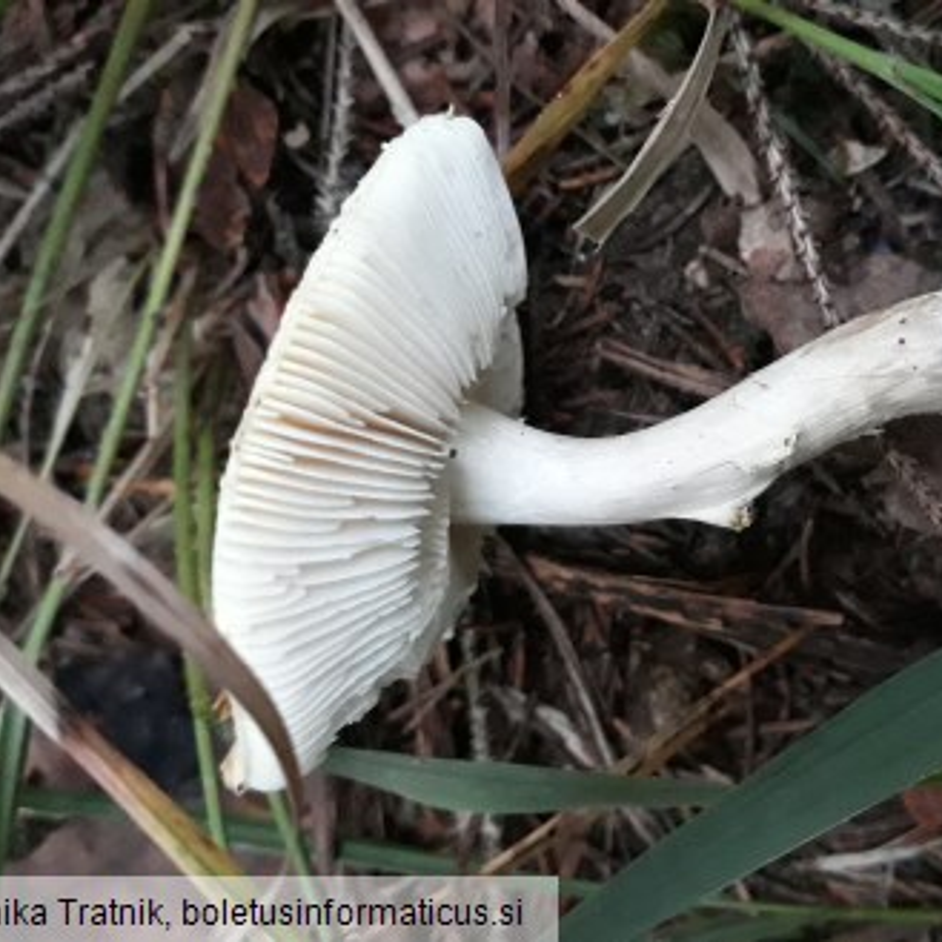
The object referred to as the mushroom cap is roughly seven centimetres long.
For the mushroom cap versus the small stick @ <783, 173>, closer to the camera is the mushroom cap.
